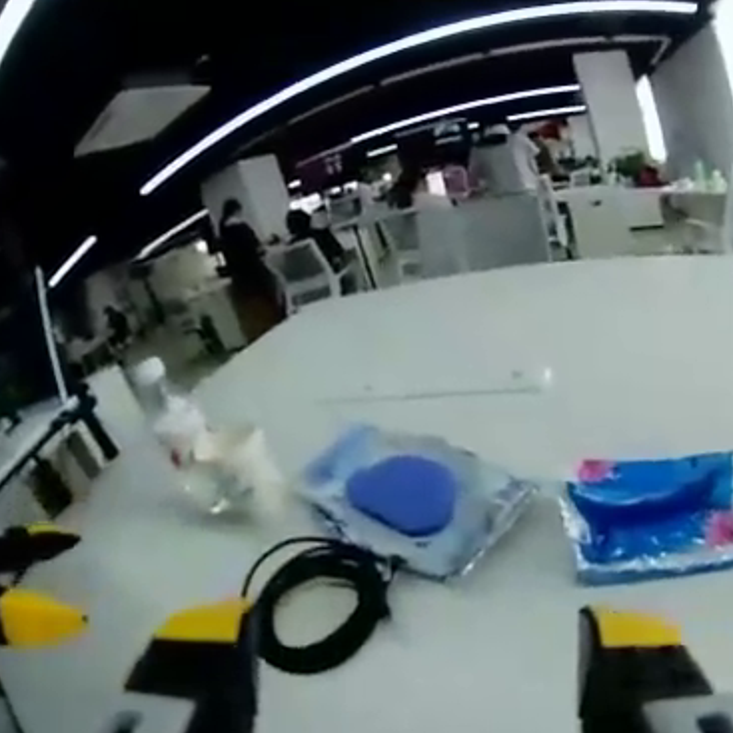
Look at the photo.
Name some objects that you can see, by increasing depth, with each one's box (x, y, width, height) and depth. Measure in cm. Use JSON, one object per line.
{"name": "black coiled cable", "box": [242, 537, 155, 138], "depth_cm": 28.1}
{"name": "blue plastic packet", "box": [298, 425, 237, 154], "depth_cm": 31.4}
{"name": "blue oval object", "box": [346, 455, 111, 82], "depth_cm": 33.8}
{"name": "clear plastic bottle", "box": [132, 358, 76, 111], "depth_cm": 36.2}
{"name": "office chair", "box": [375, 210, 44, 74], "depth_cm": 247.8}
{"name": "office chair", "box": [537, 174, 32, 84], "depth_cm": 255.3}
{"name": "office chair", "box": [266, 240, 76, 76], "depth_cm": 274.6}

